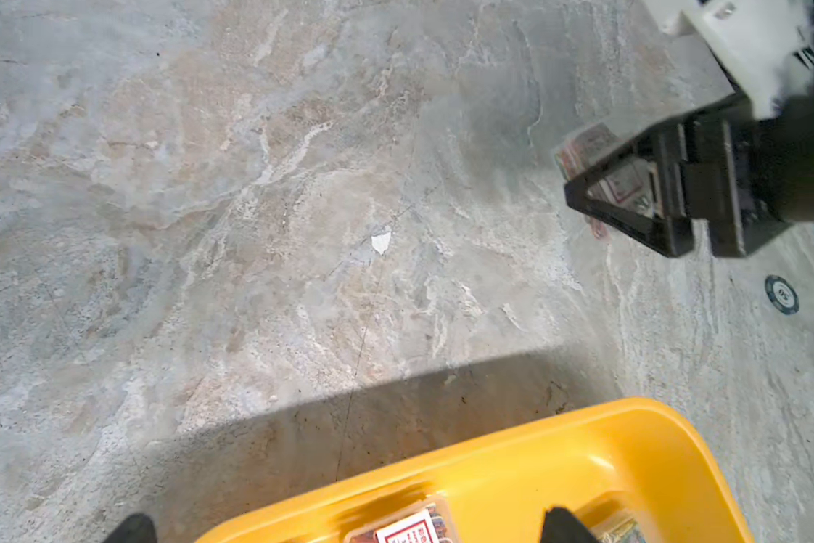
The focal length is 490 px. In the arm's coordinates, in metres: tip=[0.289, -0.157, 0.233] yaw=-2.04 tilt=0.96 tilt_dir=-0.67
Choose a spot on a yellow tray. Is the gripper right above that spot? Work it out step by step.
Yellow tray: at (614, 456)
Going straight down, the gripper lands at: (258, 518)
Error right in the image ≈ 0.265 m
Error up in the image ≈ 0.035 m
Image right, in the arm's axes = (cos(yaw), sin(yaw)) = (cos(-2.04), sin(-2.04)) = (-0.452, -0.892)
Image up, in the arm's axes = (-sin(yaw), cos(yaw)) = (0.892, -0.452)
Move = error right × image right + error up × image up = 0.265 × (-0.452, -0.892) + 0.035 × (0.892, -0.452) = (-0.089, -0.252) m
New position = tip + move = (0.289, -0.157) + (-0.089, -0.252) = (0.200, -0.409) m
Distance to move = √((-0.089)² + (-0.252)²) = 0.267 m
Lined up (within 0.02 m)? 0.267 ≥ 0.02, so no
